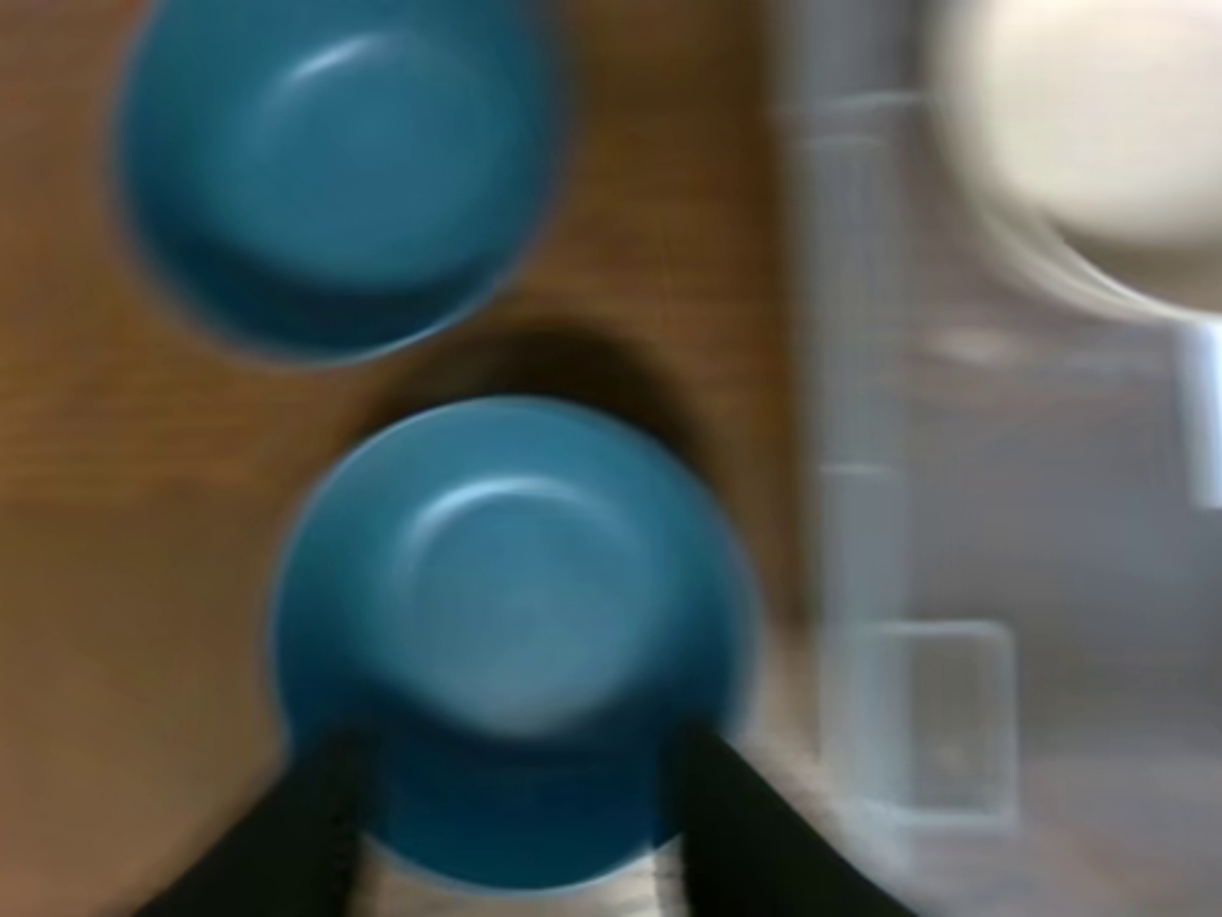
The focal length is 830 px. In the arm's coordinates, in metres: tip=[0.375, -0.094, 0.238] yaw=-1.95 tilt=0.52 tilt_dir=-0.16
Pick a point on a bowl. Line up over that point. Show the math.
Bowl: at (512, 597)
Spot straight below the gripper: (571, 571)
Offset right in the image: about -0.024 m
Offset up in the image: about -0.012 m
Image right, in the arm's axes = (cos(yaw), sin(yaw)) = (cos(-1.95), sin(-1.95)) = (-0.370, -0.929)
Image up, in the arm's axes = (-sin(yaw), cos(yaw)) = (0.929, -0.370)
Move = offset right * image right + offset up * image up = -0.024 * (-0.370, -0.929) + (-0.012) * (0.929, -0.370) = (-0.002, 0.027) m
Goal = tip + move = (0.375, -0.094) + (-0.002, 0.027) = (0.373, -0.067) m
Length of the move = sqrt((-0.002)^2 + 0.027^2) = 0.027 m
Already lined up (within 0.02 m)? 0.027 >= 0.02, so no
